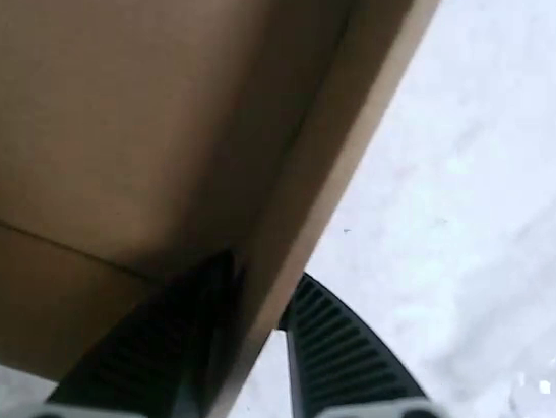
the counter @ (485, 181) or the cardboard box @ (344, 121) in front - the cardboard box
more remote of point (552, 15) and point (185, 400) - point (552, 15)
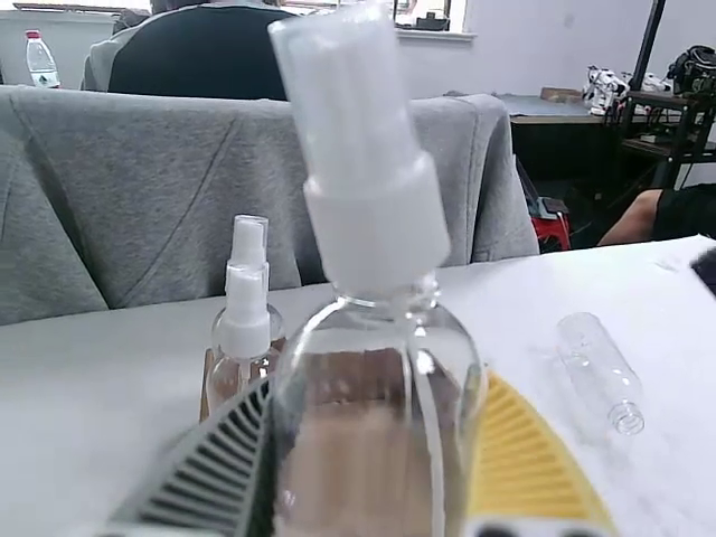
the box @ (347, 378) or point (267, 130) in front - the box @ (347, 378)
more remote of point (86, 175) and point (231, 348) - point (86, 175)
